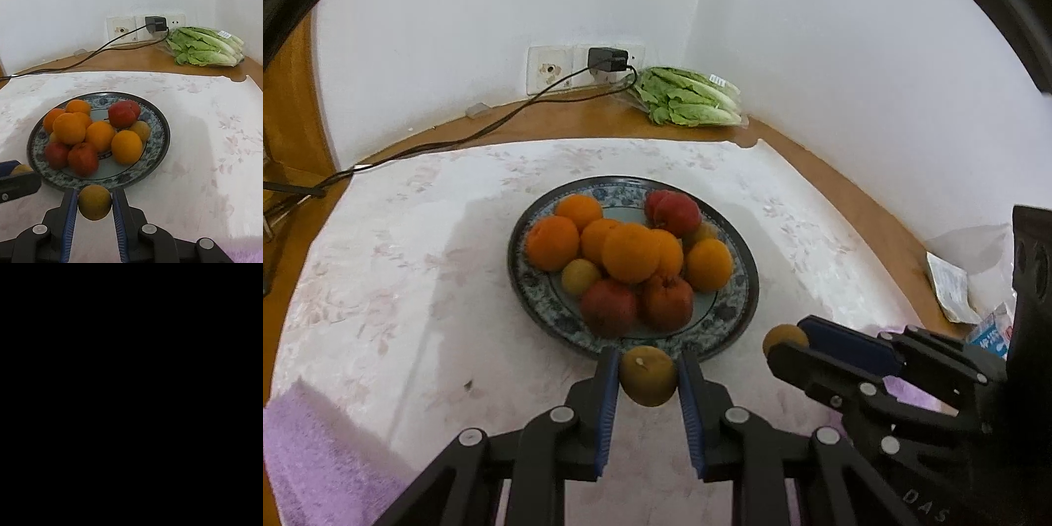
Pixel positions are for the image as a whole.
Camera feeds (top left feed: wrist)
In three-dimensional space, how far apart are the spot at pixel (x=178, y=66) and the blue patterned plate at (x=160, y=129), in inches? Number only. 9.9
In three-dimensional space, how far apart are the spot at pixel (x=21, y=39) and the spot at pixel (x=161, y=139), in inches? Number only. 18.7
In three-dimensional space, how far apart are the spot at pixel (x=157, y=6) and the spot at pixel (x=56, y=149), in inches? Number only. 21.6
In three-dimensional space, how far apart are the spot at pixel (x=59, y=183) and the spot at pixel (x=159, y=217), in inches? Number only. 4.1
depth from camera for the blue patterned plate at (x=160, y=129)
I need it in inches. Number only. 9.2
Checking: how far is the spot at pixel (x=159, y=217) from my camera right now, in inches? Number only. 6.4
